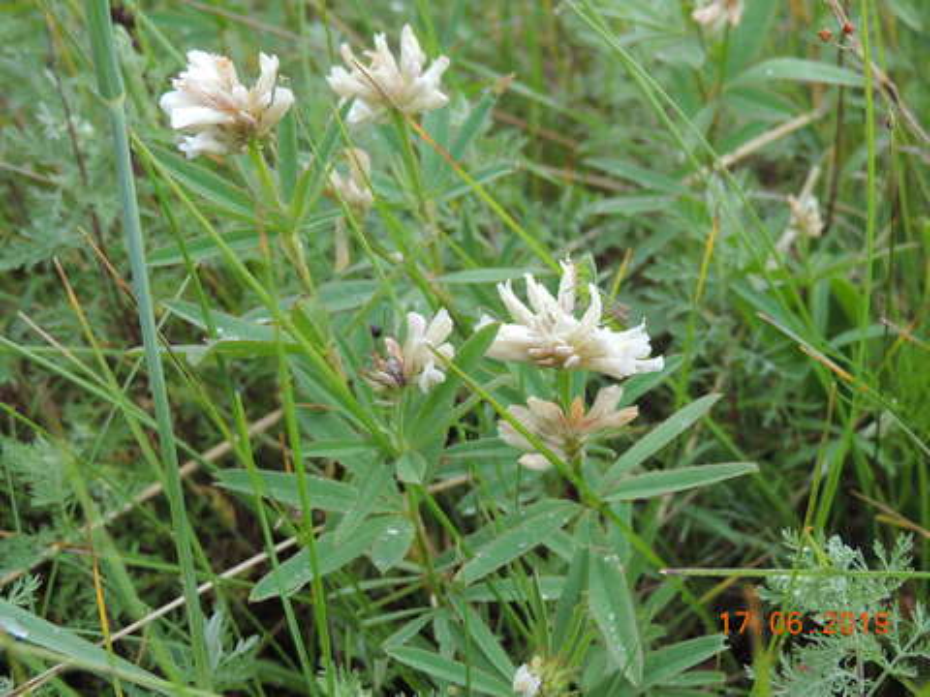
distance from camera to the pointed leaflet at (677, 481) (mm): 301
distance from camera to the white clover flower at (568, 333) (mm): 285
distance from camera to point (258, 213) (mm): 324
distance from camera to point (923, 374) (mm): 360
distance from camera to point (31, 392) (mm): 411
